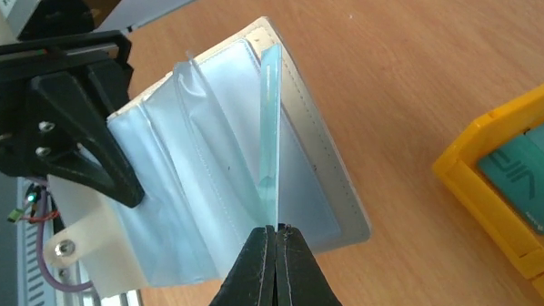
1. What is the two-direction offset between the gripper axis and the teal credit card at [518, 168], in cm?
Right 24.0 centimetres, then down 12.3 centimetres.
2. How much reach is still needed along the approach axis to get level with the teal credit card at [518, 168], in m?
Roughly 0.225 metres.
